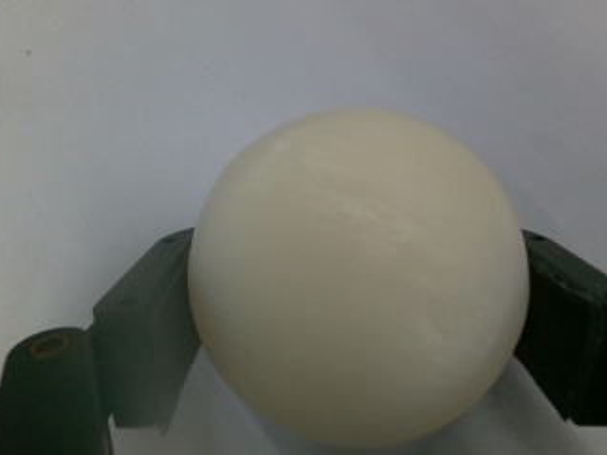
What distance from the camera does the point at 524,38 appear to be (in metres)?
0.12

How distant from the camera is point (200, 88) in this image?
0.13 meters

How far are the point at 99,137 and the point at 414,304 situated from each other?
107mm

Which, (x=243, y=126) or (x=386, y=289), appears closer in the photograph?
(x=386, y=289)

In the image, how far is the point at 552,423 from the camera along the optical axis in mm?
99

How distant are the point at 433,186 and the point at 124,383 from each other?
0.200ft

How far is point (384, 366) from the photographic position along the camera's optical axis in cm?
6.6

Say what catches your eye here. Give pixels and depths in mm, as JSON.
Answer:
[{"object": "cream-white ball", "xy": [357, 275], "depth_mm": 66}]

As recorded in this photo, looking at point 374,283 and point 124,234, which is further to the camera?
point 124,234

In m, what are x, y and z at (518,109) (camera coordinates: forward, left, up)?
(0.116, -0.062, 0.034)

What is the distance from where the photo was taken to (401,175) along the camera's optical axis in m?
0.07

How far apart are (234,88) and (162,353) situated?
0.278ft

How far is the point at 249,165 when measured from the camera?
7.3cm

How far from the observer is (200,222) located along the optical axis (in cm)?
7.8

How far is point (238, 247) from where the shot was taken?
0.07 meters

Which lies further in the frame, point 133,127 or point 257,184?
point 133,127

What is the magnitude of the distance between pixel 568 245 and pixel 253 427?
9.5 centimetres

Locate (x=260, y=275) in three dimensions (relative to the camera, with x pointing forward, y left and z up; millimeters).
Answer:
(69, 7, -8)
